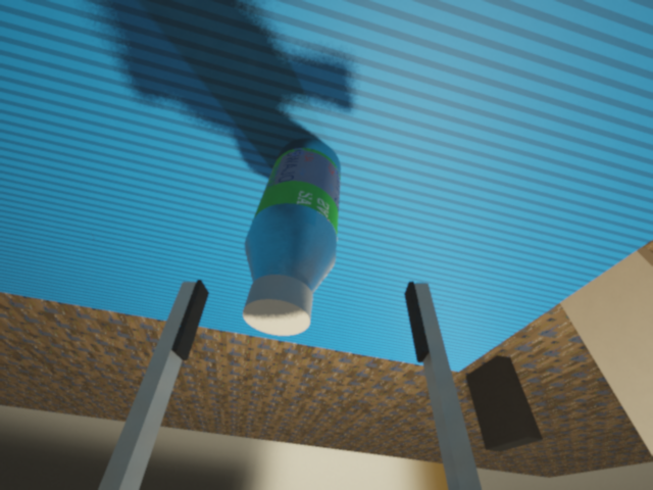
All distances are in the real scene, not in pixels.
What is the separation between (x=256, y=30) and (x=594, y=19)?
0.177m

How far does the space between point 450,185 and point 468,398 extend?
2.618m

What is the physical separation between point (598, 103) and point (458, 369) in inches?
15.40

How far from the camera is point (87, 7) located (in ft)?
0.518

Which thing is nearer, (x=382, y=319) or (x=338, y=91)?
(x=338, y=91)

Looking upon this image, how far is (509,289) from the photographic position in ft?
0.993

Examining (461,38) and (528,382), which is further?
(528,382)

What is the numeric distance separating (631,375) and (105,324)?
8.385ft

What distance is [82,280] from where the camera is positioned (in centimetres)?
34.4

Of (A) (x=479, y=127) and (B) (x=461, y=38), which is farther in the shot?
(A) (x=479, y=127)

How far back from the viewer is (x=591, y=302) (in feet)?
3.771

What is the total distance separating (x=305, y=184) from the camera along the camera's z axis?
16.1 centimetres

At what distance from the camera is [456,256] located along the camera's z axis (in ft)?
0.899

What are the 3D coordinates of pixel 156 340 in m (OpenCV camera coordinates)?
(-1.132, 0.636, 1.908)

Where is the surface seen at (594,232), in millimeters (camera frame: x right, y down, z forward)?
(227, -11, 243)

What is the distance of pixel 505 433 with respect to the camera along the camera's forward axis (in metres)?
1.559

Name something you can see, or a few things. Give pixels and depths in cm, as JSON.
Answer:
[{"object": "bottle", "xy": [293, 237], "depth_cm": 13.5}]

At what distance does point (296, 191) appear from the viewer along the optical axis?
0.508ft
